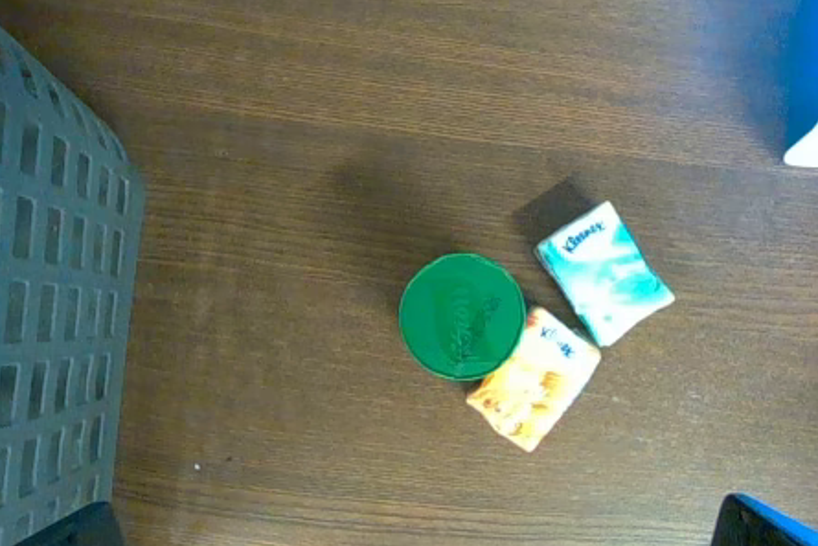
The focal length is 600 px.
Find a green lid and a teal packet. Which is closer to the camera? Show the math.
Green lid: at (464, 309), depth ~ 31.0 cm
Teal packet: at (590, 256), depth ~ 36.1 cm
Comparison: 31.0 < 36.1
Closer to the camera: green lid
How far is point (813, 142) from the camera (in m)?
0.358
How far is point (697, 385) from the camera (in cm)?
38.7
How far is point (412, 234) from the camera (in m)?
0.395
